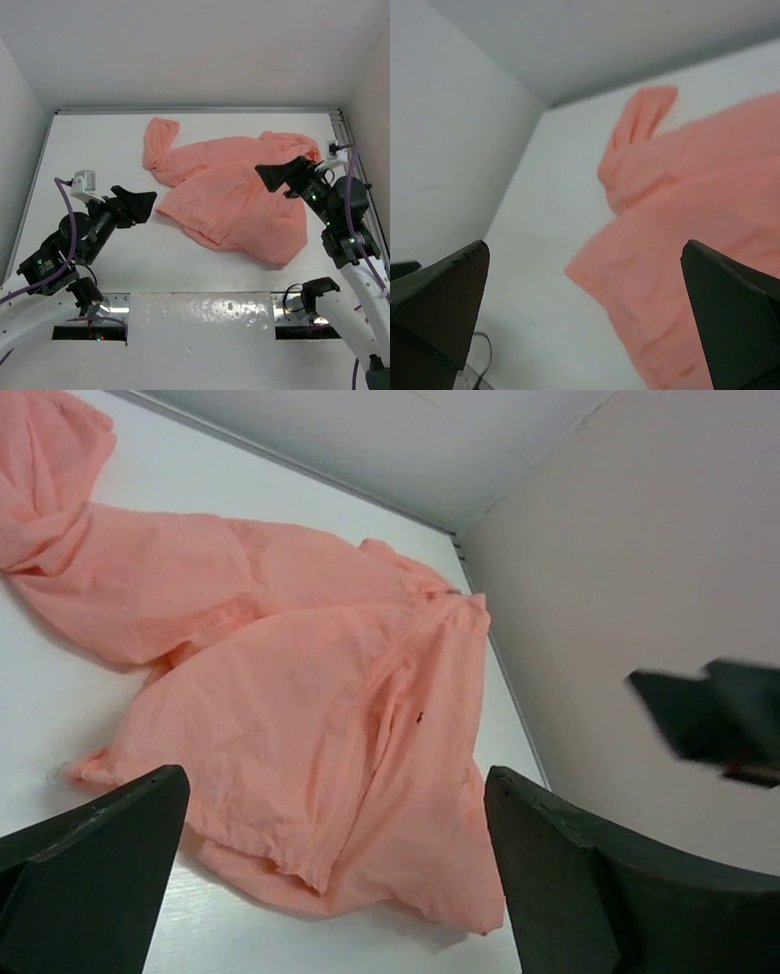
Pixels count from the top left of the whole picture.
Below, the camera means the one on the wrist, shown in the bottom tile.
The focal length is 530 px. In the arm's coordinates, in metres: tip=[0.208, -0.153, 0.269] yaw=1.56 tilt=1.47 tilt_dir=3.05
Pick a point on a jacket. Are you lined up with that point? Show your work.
Jacket: at (297, 698)
Where the gripper would land, going straight down: (81, 926)
Gap right in the picture: about 0.127 m
Gap up in the picture: about 0.208 m
Picture right, in the arm's axes = (cos(yaw), sin(yaw)) = (cos(1.56), sin(1.56)) = (0.011, 1.000)
Picture up, in the arm's axes = (-sin(yaw), cos(yaw)) = (-1.000, 0.011)
Move = gap right * picture right + gap up * picture up = 0.127 * (0.011, 1.000) + 0.208 * (-1.000, 0.011) = (-0.207, 0.129) m
Target = tip + move = (0.208, -0.153) + (-0.207, 0.129) = (0.001, -0.024) m
Distance to move = sqrt((-0.207)^2 + 0.129^2) = 0.244 m
Lined up (within 0.02 m)? 0.244 >= 0.02, so no
